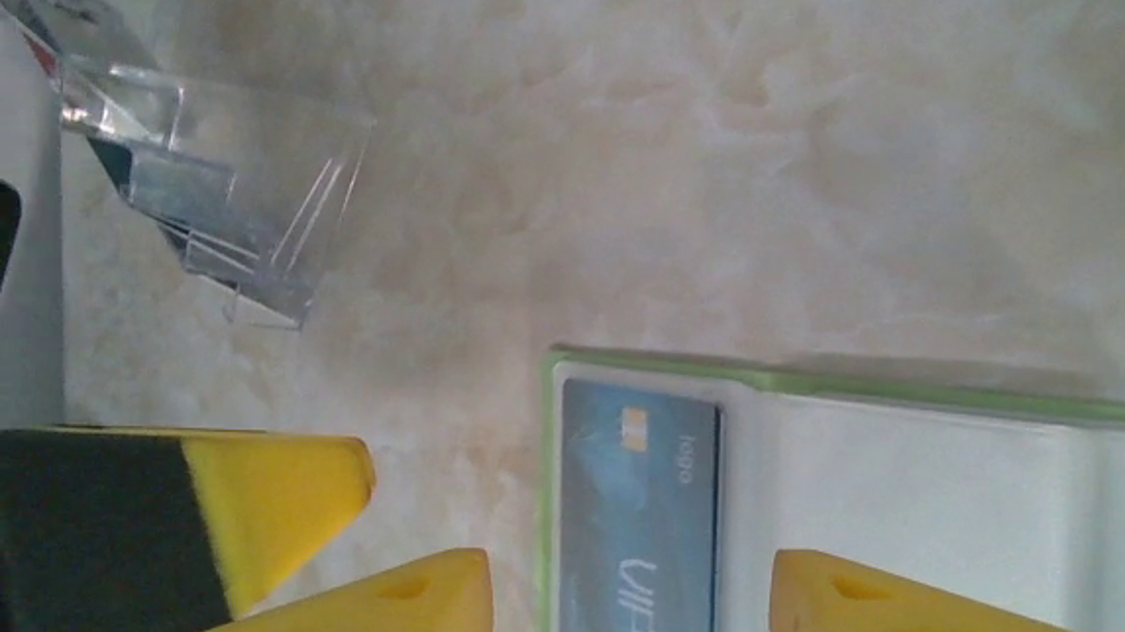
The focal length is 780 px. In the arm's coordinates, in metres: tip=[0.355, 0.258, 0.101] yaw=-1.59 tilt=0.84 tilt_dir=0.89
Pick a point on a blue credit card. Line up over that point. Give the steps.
Blue credit card: pixel (639, 499)
Going straight down, the gripper lands at: (896, 478)
Offset right in the image ≈ -0.068 m
Offset up in the image ≈ -0.014 m
Image right, in the arm's axes = (cos(yaw), sin(yaw)) = (cos(-1.59), sin(-1.59)) = (-0.019, -1.000)
Image up, in the arm's axes = (-sin(yaw), cos(yaw)) = (1.000, -0.019)
Move = offset right · image right + offset up · image up = -0.068 · (-0.019, -1.000) + (-0.014) · (1.000, -0.019) = (-0.013, 0.068) m
Goal = tip + move = (0.355, 0.258) + (-0.013, 0.068) = (0.342, 0.326) m
Distance to move = √((-0.013)² + 0.068²) = 0.069 m
Already lined up (within 0.02 m)? 0.069 ≥ 0.02, so no
